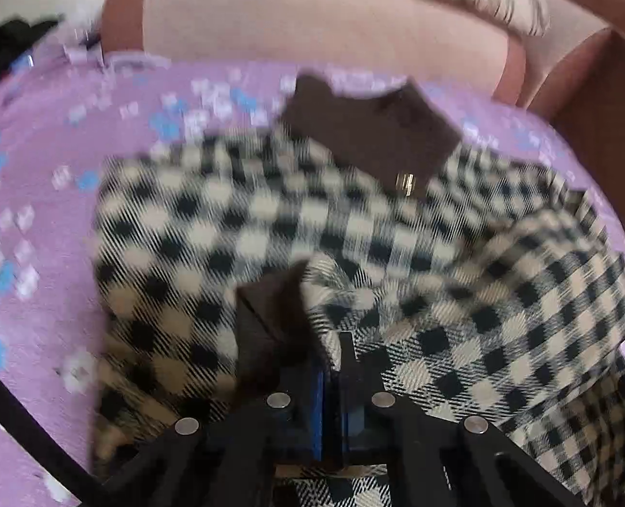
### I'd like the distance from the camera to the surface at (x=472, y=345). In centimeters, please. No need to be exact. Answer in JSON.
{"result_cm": 13}

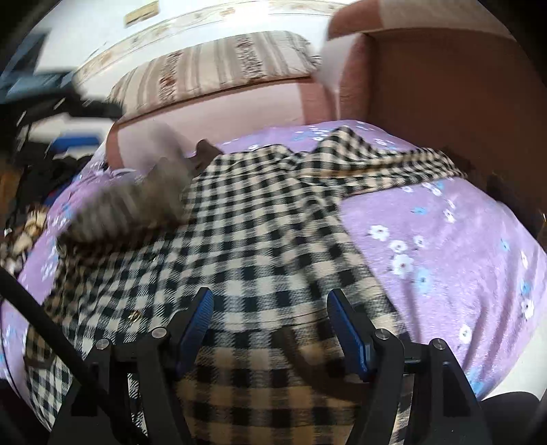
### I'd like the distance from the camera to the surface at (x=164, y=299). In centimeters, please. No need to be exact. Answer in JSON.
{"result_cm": 16}

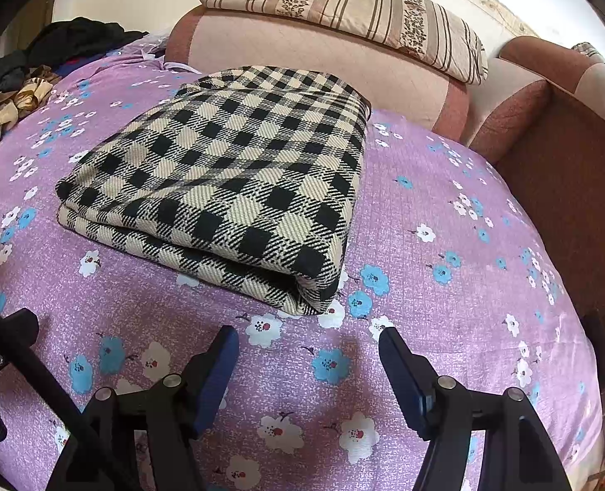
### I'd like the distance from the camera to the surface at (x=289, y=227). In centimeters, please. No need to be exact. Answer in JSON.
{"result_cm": 12}

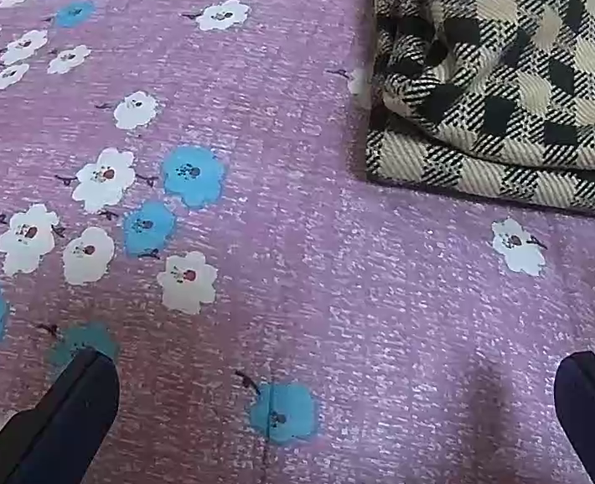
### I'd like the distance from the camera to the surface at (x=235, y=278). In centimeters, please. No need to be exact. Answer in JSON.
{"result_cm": 15}

